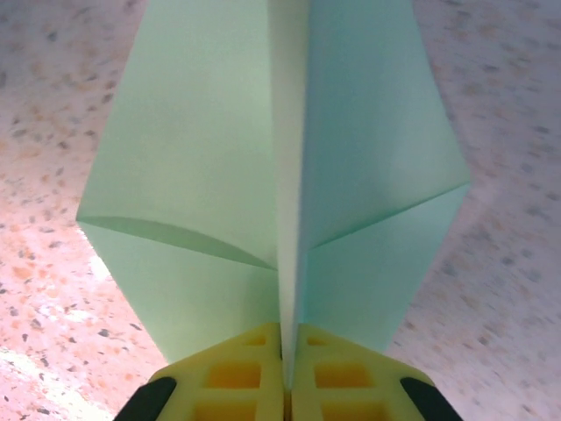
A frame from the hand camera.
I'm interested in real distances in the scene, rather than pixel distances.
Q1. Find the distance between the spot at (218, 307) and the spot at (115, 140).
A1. 5.6 cm

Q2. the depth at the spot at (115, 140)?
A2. 9.6 cm

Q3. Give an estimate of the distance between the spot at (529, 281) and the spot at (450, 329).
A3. 2.8 cm

